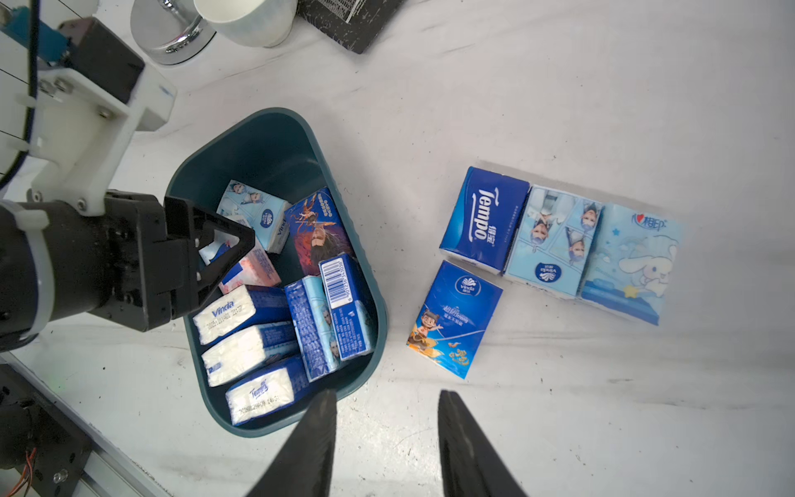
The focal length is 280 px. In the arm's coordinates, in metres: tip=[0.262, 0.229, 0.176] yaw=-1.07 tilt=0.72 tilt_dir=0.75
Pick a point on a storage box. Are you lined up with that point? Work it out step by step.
Storage box: pixel (266, 150)
Going straight down, the gripper lands at: (422, 356)
Error right in the image ≈ -0.158 m
Error up in the image ≈ 0.187 m
Image right, in the arm's axes = (cos(yaw), sin(yaw)) = (cos(-1.07), sin(-1.07)) = (0.480, -0.877)
Image up, in the arm's axes = (-sin(yaw), cos(yaw)) = (0.877, 0.480)
Move = error right · image right + error up · image up = -0.158 · (0.480, -0.877) + 0.187 · (0.877, 0.480) = (0.088, 0.228) m
Goal = tip + move = (0.262, 0.229) + (0.088, 0.228) = (0.350, 0.457) m
Distance to move = √(0.088² + 0.228²) = 0.244 m
Lined up (within 0.02 m)? 0.244 ≥ 0.02, so no
